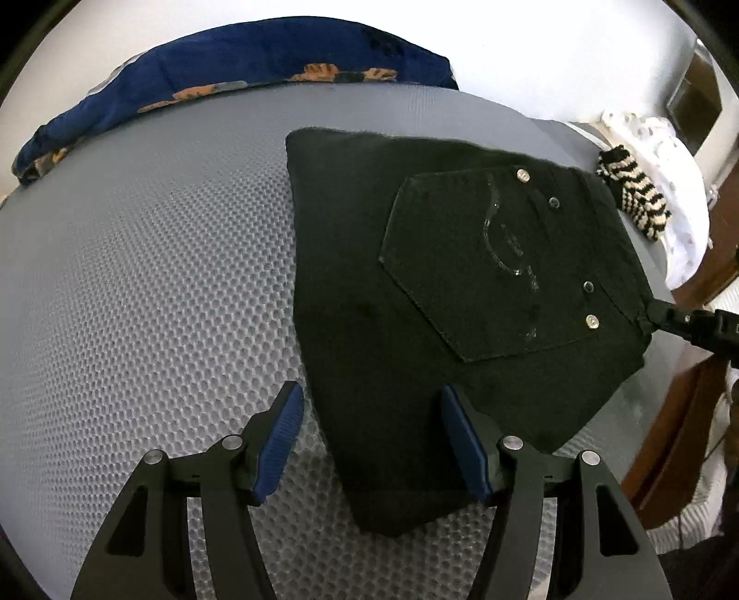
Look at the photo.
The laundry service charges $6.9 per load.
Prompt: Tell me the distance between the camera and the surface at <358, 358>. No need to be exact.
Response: Approximately 124 millimetres.

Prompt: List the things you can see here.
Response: There is a dark garment with a pocket, a grey textured surface, a dark blue cloth with an orange pattern, a black-and-cream striped item, some white fabric and black grippers with blue pads.

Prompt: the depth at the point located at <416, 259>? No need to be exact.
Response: Approximately 140 millimetres.

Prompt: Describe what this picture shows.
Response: A dark piece of clothing with a stitched pocket and metal studs lies on a grey textured surface, with black gripper jaws in front of it and other fabrics around the edges.

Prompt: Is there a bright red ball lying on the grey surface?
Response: No, there isn't.

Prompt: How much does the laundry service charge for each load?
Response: It charges $6.9 per load.

